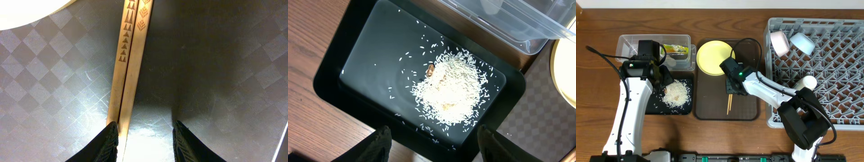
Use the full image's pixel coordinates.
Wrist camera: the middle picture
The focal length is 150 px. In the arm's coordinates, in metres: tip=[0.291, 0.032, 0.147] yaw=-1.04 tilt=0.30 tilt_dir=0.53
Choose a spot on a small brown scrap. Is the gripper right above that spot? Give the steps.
Small brown scrap: at (429, 71)
Spot straight below the gripper: (432, 87)
Gap right in the image ~ -0.005 m
Gap up in the image ~ 0.027 m
Image right, in the arm's axes = (cos(yaw), sin(yaw)) = (cos(-1.04), sin(-1.04)) = (0.506, -0.862)
Image up, in the arm's axes = (-sin(yaw), cos(yaw)) = (0.862, 0.506)
Move = gap right * image right + gap up * image up = -0.005 * (0.506, -0.862) + 0.027 * (0.862, 0.506) = (0.021, 0.018) m
New position = tip + move = (0.291, 0.032) + (0.021, 0.018) = (0.312, 0.050) m
Distance to move = sqrt(0.021**2 + 0.018**2) = 0.028 m
Lined up (within 0.02 m)? 0.028 >= 0.02, so no
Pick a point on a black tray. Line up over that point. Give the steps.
Black tray: at (328, 77)
Spot straight below the gripper: (432, 87)
Gap right in the image ~ -0.167 m
Gap up in the image ~ 0.017 m
Image right, in the arm's axes = (cos(yaw), sin(yaw)) = (cos(-1.04), sin(-1.04)) = (0.506, -0.862)
Image up, in the arm's axes = (-sin(yaw), cos(yaw)) = (0.862, 0.506)
Move = gap right * image right + gap up * image up = -0.167 * (0.506, -0.862) + 0.017 * (0.862, 0.506) = (-0.070, 0.153) m
New position = tip + move = (0.291, 0.032) + (-0.070, 0.153) = (0.221, 0.185) m
Distance to move = sqrt((-0.070)**2 + 0.153**2) = 0.168 m
Lined up already (within 0.02 m)? 0.168 >= 0.02, so no
